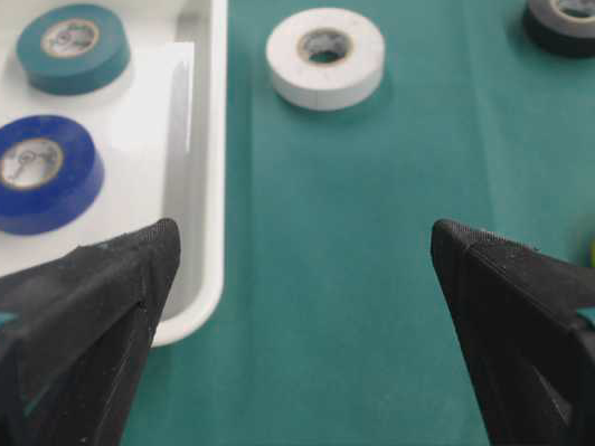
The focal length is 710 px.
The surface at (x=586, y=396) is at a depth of 9.0 cm.
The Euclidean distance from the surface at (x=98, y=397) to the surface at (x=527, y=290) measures 7.8 cm.
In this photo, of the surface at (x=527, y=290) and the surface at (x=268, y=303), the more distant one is the surface at (x=268, y=303).
